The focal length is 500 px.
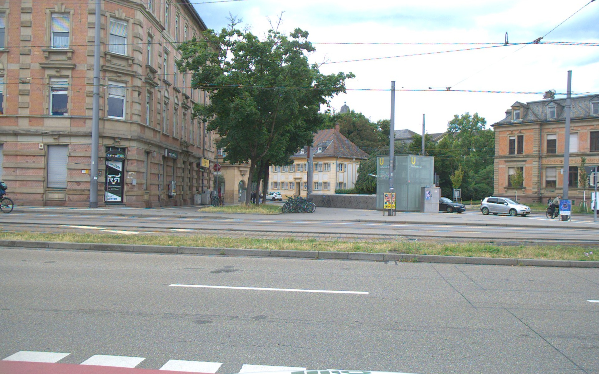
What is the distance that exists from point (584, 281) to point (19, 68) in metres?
30.1

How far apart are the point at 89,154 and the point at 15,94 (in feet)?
17.9

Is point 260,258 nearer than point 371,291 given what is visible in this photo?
No

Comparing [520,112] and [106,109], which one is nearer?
[106,109]

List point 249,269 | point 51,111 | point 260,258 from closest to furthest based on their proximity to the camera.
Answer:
point 249,269 < point 260,258 < point 51,111

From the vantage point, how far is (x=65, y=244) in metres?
11.1

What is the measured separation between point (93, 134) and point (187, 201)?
15030 mm

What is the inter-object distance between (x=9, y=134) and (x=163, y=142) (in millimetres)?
9798

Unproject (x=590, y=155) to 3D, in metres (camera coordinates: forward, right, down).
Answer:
(62.75, 35.63, -3.33)

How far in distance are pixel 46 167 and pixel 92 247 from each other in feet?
66.5

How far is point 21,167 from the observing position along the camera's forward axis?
28404 mm

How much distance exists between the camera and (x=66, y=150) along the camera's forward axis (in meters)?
28.7

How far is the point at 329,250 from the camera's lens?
34.6ft

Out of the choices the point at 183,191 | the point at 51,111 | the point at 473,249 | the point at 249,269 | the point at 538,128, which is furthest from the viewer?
the point at 538,128

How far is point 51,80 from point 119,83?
364 centimetres

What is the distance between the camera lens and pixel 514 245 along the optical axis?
1377 centimetres

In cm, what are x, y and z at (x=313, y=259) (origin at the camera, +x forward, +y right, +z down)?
(1003, 18, 143)

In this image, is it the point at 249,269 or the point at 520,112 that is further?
the point at 520,112

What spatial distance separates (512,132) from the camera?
2727 inches

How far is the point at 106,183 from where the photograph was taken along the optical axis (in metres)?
29.0

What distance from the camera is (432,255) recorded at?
10058mm

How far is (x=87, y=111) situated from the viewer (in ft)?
93.3

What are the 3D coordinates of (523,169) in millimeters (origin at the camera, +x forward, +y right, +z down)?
(67914, 29598, -1853)
